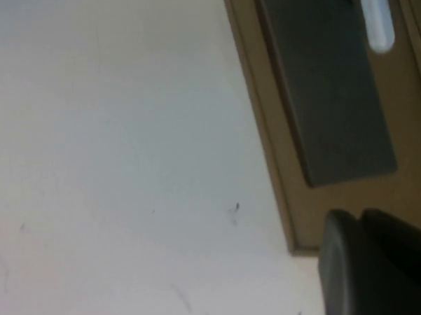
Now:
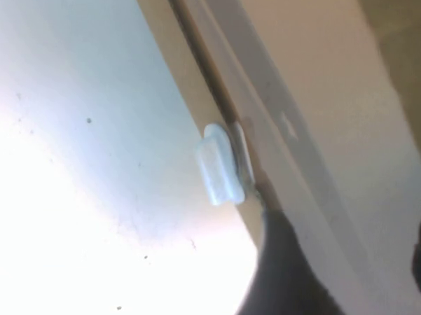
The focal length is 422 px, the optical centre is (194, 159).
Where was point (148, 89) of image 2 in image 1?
[57, 125]
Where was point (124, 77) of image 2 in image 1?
[23, 108]
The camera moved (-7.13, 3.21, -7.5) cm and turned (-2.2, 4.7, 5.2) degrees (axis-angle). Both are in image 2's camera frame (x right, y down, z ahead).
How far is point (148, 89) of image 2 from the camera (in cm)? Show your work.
Match in image 1: (57, 125)
Lens distortion: small
Without the rotation = (57, 125) rotated by (2.2, -4.7, -5.2) degrees = (14, 122)
Shift in x = 14 - 148 = -134 px
Pixels from centre = 14 - 194 = -180 px
Depth = (focal length × move right - pixels from centre × move ahead) / shift = (422 × (-7.13) - (-180) × (-7.5)) / (-134) = (-3008.86 - 1350) / (-134) = -4358.86 / (-134) = 32.5 cm
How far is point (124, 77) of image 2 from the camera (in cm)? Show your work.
Match in image 1: (23, 108)
Lens distortion: small
Without the rotation = (23, 108) rotated by (2.2, -4.7, -5.2) degrees = (-25, 107)
Shift in x = -25 - 124 = -149 px
Pixels from centre = -25 - 194 = -219 px
Depth = (focal length × move right - pixels from centre × move ahead) / shift = (422 × (-7.13) - (-219) × (-7.5)) / (-149) = (-3008.86 - 1642.5) / (-149) = -4651.36 / (-149) = 31.2 cm
